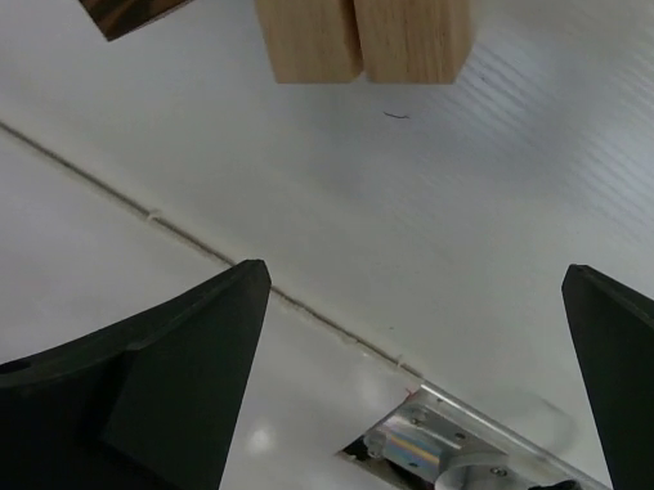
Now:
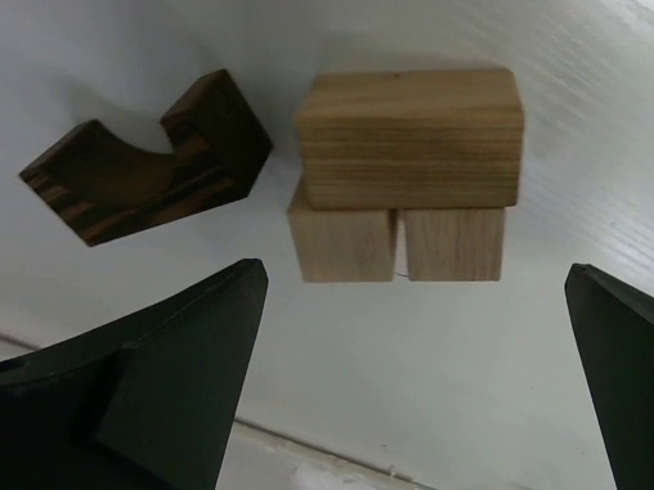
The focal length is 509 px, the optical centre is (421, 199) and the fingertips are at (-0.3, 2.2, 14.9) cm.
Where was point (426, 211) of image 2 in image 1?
out of view
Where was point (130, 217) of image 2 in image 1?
[133, 6]
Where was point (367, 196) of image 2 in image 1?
out of view
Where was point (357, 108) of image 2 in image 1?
out of view
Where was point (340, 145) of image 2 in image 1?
out of view
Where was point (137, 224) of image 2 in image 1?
[139, 14]
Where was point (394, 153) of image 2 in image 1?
out of view
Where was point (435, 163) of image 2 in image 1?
out of view
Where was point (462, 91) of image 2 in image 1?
out of view
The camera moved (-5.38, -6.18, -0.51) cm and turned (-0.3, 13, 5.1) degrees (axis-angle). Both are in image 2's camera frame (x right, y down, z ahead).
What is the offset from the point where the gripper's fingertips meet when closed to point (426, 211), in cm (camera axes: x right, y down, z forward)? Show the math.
Match in image 1: out of view, so can't triangulate
Depth ≈ 14.5 cm
Right of the camera = (x − centre x) × depth ÷ focal length = (426 − 421) × 14.5 ÷ 509 = 0.1 cm
Down from the camera = (y − centre y) × depth ÷ focal length = (211 − 199) × 14.5 ÷ 509 = 0.3 cm
Offset = (right, down, depth) − fingertips = (0.1, 0.3, 14.5) − (-0.3, 2.2, 14.9) = (0.4, -1.9, -0.4) cm
Is that point where the fingertips would close? maybe
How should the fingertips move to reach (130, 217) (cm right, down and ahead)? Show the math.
Match in image 1: (133, 6)
Lens distortion: small
Corrected for the turn = (133, 6) rotated by (0.3, -13, -5.1) degrees = (-67, 4)
Parallax in y = 4 − 217 = -213 px
Pixels from centre = 4 − 199 = -195 px
Depth = (focal length × move down − pixels from centre × move ahead) ÷ parallax = (509 × (-6.18) − (-195) × (-0.51)) ÷ (-213) = (-3145.62 − 99.45) ÷ (-213) = -3245.07 ÷ (-213) = 15.2 cm
Right of the camera ≈ -8.8 cm
Down from the camera ≈ 0.6 cm
Offset = (right, down, depth) − fingertips = (-8.8, 0.6, 15.2) − (-0.3, 2.2, 14.9) = (-8.5, -1.6, 0.3) cm
Is that point where the fingertips would close? no
